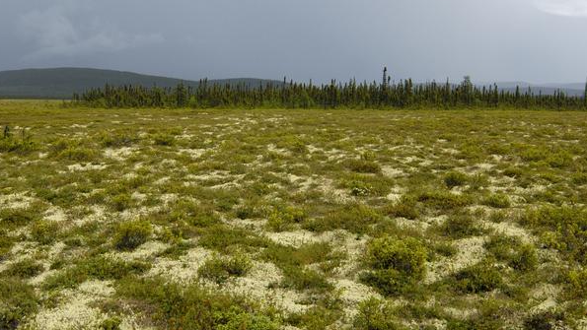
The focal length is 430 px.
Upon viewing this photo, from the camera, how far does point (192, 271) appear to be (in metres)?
11.6

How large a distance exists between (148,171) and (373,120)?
3285 centimetres

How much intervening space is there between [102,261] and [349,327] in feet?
23.1

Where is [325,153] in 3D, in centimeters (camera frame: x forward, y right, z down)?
(2728, 202, -76)

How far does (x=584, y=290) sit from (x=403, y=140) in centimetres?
2269

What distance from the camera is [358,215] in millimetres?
15422

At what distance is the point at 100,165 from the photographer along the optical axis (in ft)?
77.5

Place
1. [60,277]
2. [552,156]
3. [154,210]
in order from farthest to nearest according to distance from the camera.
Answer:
[552,156] → [154,210] → [60,277]

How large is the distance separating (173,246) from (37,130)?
105ft

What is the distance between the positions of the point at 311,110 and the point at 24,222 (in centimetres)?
6573

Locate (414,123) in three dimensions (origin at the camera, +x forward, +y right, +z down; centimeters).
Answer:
(4417, 1254, -429)

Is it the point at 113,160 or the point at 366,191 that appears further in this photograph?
the point at 113,160

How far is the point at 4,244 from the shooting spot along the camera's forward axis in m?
12.9

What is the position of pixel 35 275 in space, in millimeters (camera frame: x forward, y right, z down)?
(11343, -6827, 2917)

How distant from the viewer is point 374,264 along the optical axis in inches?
467

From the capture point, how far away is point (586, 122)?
44.8 m

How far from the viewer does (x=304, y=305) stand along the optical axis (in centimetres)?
1000

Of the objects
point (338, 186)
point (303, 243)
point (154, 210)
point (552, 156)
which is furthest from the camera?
point (552, 156)

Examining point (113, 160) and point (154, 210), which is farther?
point (113, 160)

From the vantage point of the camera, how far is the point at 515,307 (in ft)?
31.7

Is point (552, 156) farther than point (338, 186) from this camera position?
Yes

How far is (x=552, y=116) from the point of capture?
183 ft

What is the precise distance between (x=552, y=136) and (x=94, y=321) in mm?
36225
